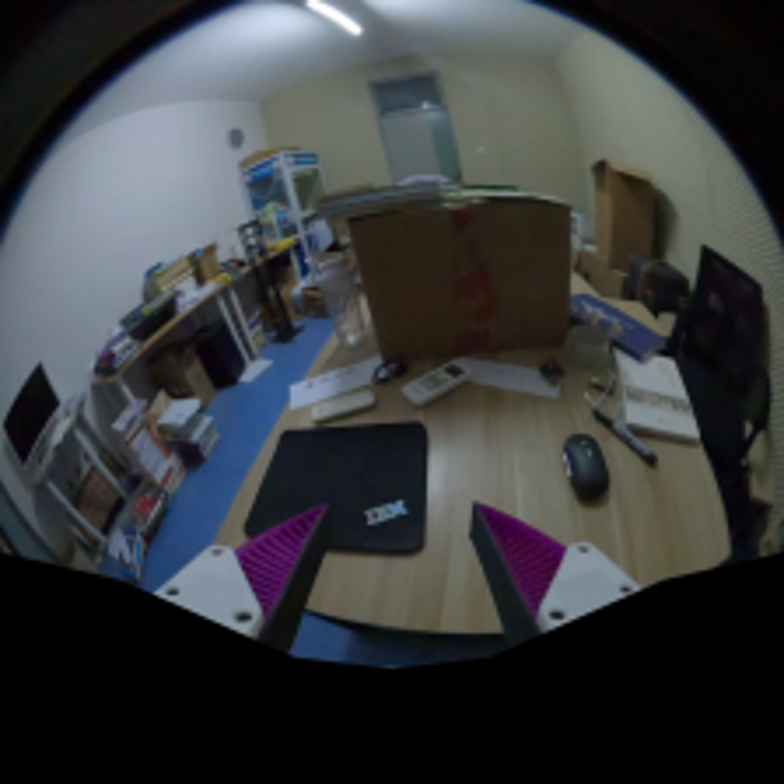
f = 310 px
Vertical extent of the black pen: 1.6 centimeters
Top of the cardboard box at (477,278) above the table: 29.3 centimeters
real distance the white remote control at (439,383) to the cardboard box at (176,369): 194.6 centimeters
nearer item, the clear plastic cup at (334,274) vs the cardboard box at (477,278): The cardboard box
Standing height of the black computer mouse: 3.7 centimeters
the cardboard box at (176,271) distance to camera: 175.0 centimeters
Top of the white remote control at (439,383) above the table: 1.7 centimeters
